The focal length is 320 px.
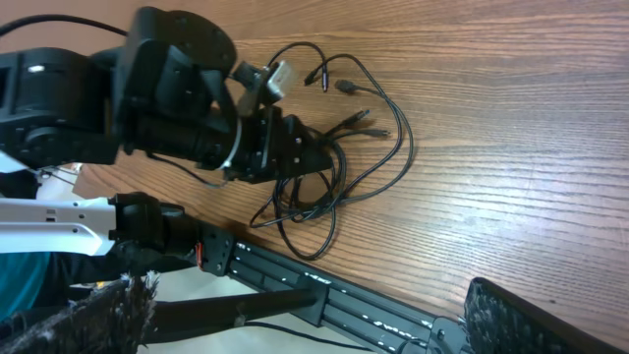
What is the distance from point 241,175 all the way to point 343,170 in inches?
6.21

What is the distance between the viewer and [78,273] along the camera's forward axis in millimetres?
1035

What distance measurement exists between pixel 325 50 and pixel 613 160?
1.312ft

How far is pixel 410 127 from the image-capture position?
0.42 m

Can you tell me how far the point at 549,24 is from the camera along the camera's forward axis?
0.37 meters

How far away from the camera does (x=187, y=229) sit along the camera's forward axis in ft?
1.66

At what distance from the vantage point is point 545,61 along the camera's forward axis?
14.14 inches

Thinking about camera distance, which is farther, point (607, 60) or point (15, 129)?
point (607, 60)

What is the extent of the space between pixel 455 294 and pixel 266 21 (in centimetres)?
57.1

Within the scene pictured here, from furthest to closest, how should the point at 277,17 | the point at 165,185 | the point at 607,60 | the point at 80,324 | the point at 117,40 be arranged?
the point at 117,40 → the point at 165,185 → the point at 277,17 → the point at 607,60 → the point at 80,324

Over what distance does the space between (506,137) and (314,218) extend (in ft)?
0.85

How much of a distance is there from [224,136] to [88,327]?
231 millimetres

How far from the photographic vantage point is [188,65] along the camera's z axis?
0.21 m

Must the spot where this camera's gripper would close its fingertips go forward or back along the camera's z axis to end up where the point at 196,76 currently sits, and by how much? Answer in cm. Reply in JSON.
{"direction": "forward", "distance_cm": 12.2}

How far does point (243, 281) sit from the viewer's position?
0.48 metres

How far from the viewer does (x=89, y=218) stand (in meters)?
0.38

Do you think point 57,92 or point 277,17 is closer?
point 57,92

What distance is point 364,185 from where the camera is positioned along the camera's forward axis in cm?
43.6

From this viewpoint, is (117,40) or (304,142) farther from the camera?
(117,40)

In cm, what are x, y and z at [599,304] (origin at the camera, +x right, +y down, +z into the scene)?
(26.2, 11.8, 28.9)

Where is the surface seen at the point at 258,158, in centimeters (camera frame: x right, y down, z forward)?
(-5.0, -1.6, 30.2)

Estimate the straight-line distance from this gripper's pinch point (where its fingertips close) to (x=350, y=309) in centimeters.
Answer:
32.3

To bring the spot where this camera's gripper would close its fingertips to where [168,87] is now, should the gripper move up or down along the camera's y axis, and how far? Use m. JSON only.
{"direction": "up", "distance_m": 0.097}

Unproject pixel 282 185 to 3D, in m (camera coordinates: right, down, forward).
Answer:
(-0.046, 0.016, 0.501)

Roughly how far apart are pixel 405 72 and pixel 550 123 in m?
0.19

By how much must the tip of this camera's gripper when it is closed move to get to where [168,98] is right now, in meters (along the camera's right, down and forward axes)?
(-0.103, -0.090, 0.134)

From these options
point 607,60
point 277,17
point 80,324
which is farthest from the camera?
point 277,17
